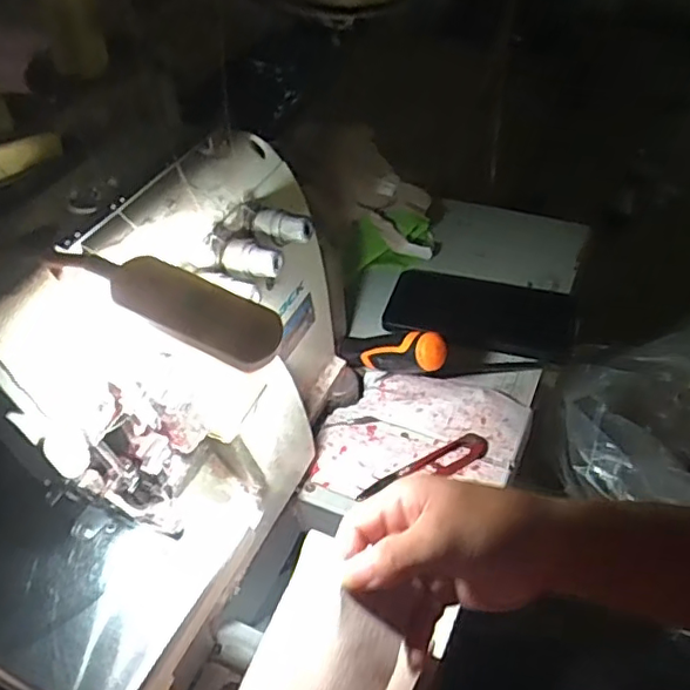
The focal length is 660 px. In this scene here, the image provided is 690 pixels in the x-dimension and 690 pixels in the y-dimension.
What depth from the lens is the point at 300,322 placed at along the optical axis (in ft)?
1.58

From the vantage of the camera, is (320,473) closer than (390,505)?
No

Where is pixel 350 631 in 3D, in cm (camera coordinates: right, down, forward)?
(0.2, 13.5, 31.3)

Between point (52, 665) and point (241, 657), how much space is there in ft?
0.43

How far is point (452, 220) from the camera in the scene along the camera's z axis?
70.4 cm

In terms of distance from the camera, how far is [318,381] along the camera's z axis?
21.18 inches

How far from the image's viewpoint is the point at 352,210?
62.3 cm

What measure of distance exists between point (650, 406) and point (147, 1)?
64.3 cm

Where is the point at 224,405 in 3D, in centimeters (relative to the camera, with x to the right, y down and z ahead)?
(-7.0, 3.5, 38.6)

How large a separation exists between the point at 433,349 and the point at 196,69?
1.526 ft

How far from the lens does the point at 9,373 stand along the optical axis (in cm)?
28.4

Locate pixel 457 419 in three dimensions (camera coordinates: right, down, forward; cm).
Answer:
(8.7, 5.8, 51.7)

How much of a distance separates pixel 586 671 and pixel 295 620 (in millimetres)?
283

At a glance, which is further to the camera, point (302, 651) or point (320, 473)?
point (320, 473)

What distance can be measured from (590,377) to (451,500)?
314mm

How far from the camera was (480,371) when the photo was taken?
559 millimetres

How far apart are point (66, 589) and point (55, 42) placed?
50.8 cm

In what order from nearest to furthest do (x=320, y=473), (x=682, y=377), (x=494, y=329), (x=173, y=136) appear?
(x=320, y=473), (x=682, y=377), (x=494, y=329), (x=173, y=136)

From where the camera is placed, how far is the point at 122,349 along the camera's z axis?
330 millimetres

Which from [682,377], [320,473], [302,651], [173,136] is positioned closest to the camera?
[302,651]

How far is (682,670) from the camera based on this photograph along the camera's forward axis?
1.547 ft

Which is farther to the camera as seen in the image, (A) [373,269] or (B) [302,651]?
(A) [373,269]

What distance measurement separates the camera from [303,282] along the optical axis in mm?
473
